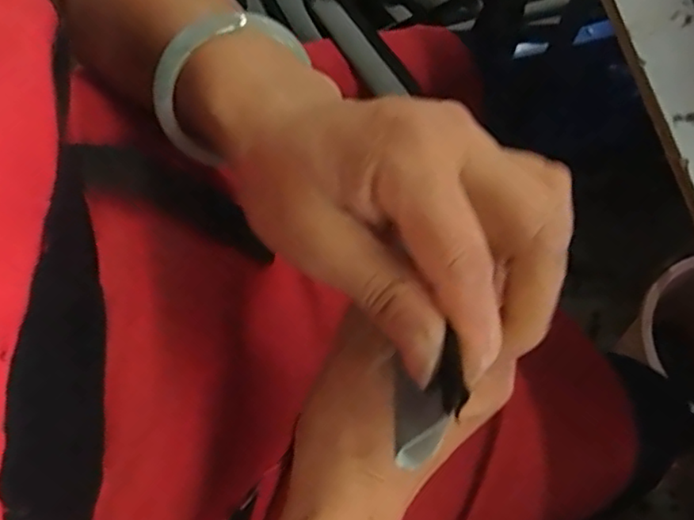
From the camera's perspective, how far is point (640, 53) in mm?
353

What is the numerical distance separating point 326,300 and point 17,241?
18.4 centimetres

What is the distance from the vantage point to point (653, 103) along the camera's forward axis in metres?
0.345

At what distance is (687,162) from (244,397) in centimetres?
26.5

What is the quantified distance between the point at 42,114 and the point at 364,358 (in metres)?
0.135

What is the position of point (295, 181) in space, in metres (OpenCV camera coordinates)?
(-0.015, -0.024, 0.197)

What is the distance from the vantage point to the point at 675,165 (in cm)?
33.4

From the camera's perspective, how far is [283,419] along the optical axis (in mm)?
323

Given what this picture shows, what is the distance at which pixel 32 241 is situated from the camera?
0.200 m

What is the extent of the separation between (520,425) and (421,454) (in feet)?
0.888

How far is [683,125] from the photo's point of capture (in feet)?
1.102

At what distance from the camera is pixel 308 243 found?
0.197 metres

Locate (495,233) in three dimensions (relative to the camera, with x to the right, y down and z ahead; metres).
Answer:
(0.044, -0.007, 0.181)

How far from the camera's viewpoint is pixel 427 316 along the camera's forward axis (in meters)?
0.178

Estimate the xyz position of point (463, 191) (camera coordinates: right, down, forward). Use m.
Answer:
(0.035, -0.020, 0.181)

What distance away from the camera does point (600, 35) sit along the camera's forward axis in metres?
0.688

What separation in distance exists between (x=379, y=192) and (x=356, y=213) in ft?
0.042
